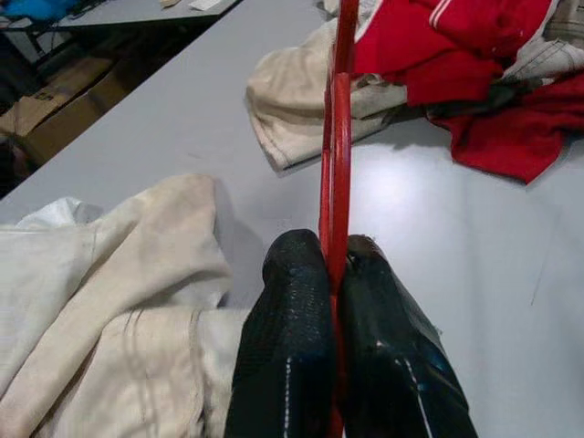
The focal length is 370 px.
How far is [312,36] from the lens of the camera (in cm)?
48.8

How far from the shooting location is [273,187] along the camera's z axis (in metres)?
0.391

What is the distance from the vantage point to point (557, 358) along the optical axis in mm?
222

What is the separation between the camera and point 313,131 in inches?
16.26

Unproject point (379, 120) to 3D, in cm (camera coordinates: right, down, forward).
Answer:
(9.0, -10.4, 38.8)

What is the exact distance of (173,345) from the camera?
204 mm

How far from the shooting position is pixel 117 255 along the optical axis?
0.286 meters

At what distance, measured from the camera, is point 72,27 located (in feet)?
3.489

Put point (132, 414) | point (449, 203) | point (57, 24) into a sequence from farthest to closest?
point (57, 24) > point (449, 203) > point (132, 414)

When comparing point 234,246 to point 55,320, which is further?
point 234,246

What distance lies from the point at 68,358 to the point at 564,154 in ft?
1.307

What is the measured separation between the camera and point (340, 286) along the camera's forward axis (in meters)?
0.073

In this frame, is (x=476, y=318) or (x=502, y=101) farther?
(x=502, y=101)

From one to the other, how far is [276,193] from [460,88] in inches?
7.90

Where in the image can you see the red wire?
[335,155]

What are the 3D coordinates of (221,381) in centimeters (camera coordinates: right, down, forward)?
(-3.7, 8.2, 18.8)

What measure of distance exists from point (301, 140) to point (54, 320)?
28.4 centimetres

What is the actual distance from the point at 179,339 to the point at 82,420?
0.074 m
